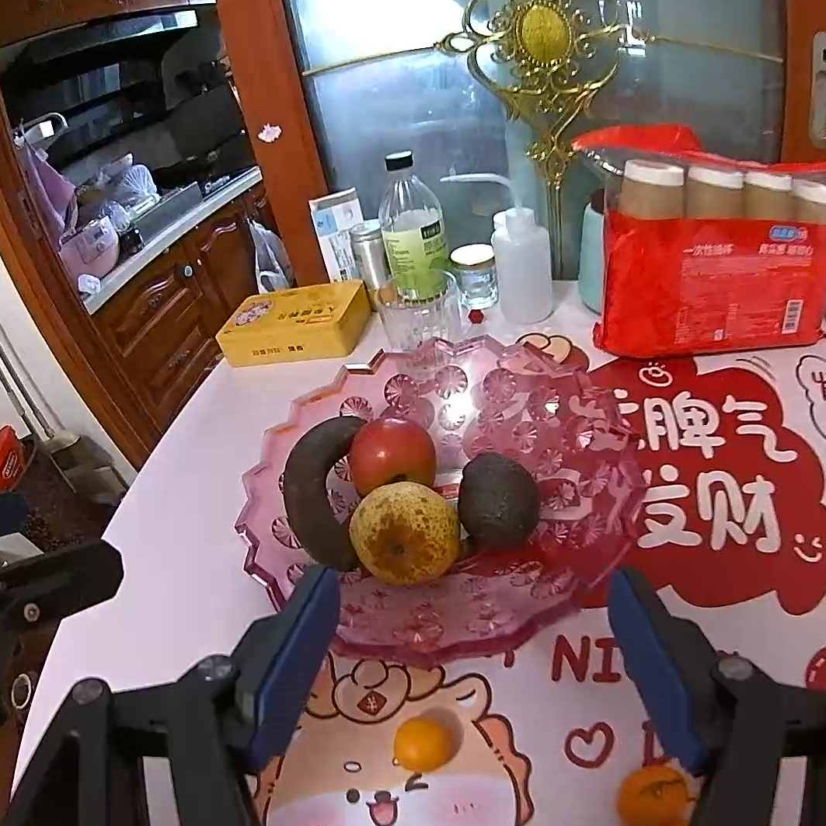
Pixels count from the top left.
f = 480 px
Which way do you tap the red apple, left or right in this view, to open the gap between it and the red package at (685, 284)? -> left
With x counting up from the image's left edge, would assigning the dark avocado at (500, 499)'s x to the red package by mistake give an x that is too small or too large? -> too small
If your eyes travel down the frame, which of the dark avocado or the red package is the final one they meet? -> the dark avocado
